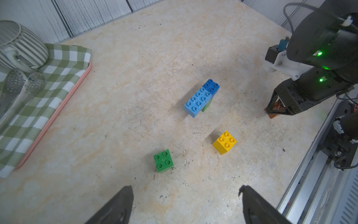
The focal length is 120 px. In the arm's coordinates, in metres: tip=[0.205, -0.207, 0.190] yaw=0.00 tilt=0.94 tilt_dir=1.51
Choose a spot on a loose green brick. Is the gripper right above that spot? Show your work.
Loose green brick: at (163, 161)
Spot straight below the gripper: (175, 187)
Offset right in the image ≈ -0.026 m
Offset up in the image ≈ 0.042 m
Image right, in the arm's axes = (cos(yaw), sin(yaw)) = (cos(0.00), sin(0.00)) = (1.000, 0.000)
Image up, in the arm's axes = (-sin(yaw), cos(yaw)) = (0.000, 1.000)
Move = offset right × image right + offset up × image up = -0.026 × (1.000, 0.000) + 0.042 × (0.000, 1.000) = (-0.026, 0.042) m
Goal = tip + move = (0.205, -0.207) + (-0.026, 0.042) = (0.179, -0.165) m
Length of the move = √((-0.026)² + 0.042²) = 0.049 m
Lined up (within 0.02 m)? 0.049 ≥ 0.02, so no
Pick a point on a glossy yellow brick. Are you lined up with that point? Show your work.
Glossy yellow brick: at (225, 142)
Spot straight below the gripper: (175, 187)
Offset right in the image ≈ 0.100 m
Offset up in the image ≈ 0.078 m
Image right, in the arm's axes = (cos(yaw), sin(yaw)) = (cos(0.00), sin(0.00)) = (1.000, 0.000)
Image up, in the arm's axes = (-sin(yaw), cos(yaw)) = (0.000, 1.000)
Move = offset right × image right + offset up × image up = 0.100 × (1.000, 0.000) + 0.078 × (0.000, 1.000) = (0.100, 0.078) m
Goal = tip + move = (0.205, -0.207) + (0.100, 0.078) = (0.305, -0.129) m
Length of the move = √(0.100² + 0.078²) = 0.127 m
Lined up (within 0.02 m)? 0.127 ≥ 0.02, so no
